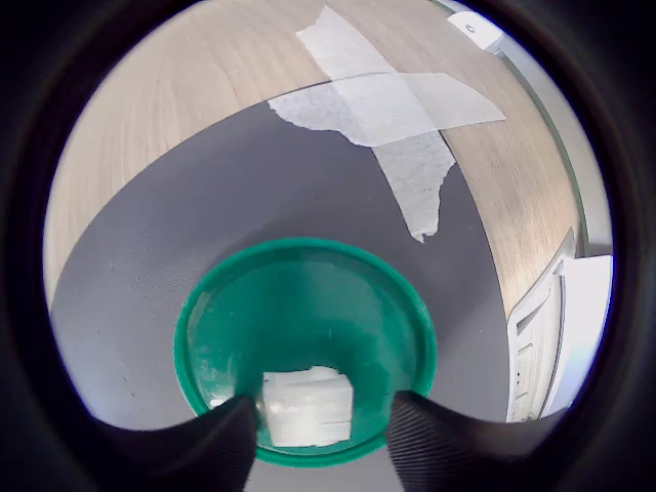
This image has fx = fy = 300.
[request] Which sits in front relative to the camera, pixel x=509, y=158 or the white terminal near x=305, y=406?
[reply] The white terminal near x=305, y=406 is the nearer one.
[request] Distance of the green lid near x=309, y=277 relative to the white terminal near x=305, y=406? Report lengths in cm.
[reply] Looks like 4.0 cm.
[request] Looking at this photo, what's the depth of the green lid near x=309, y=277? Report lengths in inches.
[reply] Roughly 3.3 in.
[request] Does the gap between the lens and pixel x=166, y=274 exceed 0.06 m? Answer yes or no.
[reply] yes
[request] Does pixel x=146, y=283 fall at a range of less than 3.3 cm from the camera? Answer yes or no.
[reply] no
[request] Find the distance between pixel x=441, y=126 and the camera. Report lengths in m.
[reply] Its depth is about 0.093 m.
